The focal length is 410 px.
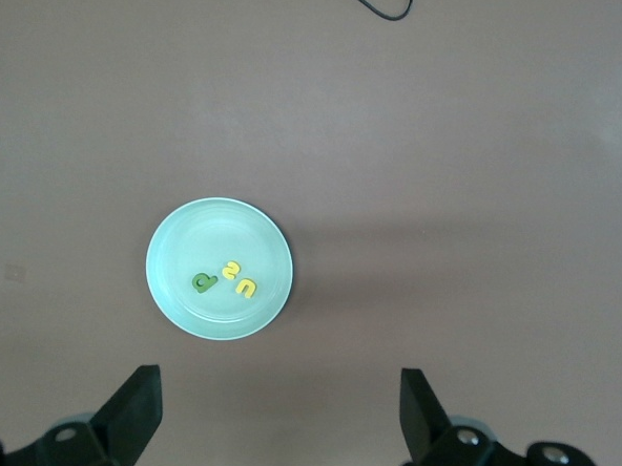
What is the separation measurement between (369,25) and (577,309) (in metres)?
0.49

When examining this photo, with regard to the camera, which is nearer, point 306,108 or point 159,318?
point 306,108

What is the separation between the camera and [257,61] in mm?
531

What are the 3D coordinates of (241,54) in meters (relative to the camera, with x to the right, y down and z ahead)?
(-0.092, -0.235, 0.530)

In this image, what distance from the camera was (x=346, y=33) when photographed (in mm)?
525

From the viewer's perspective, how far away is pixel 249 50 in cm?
53.0

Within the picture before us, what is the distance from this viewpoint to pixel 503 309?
576 millimetres

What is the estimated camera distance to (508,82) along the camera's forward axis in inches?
20.87

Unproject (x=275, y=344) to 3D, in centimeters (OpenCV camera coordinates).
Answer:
(-5.1, 16.2, 59.0)

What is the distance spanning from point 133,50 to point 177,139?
0.414ft

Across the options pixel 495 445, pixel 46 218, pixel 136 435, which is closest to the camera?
pixel 495 445

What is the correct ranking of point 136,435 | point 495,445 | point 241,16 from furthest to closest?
point 241,16 > point 136,435 > point 495,445

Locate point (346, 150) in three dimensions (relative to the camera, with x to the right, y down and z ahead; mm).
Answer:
(47, -111, 547)

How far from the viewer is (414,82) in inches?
20.96

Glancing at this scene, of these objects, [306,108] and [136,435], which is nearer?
[136,435]

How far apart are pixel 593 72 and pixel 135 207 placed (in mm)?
640

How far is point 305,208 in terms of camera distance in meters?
0.56

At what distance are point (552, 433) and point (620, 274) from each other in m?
0.26

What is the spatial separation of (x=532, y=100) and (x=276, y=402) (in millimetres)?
554

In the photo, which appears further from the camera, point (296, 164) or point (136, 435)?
point (296, 164)

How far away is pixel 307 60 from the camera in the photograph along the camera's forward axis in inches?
20.87

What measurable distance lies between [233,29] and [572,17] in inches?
17.23

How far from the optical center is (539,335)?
0.58m
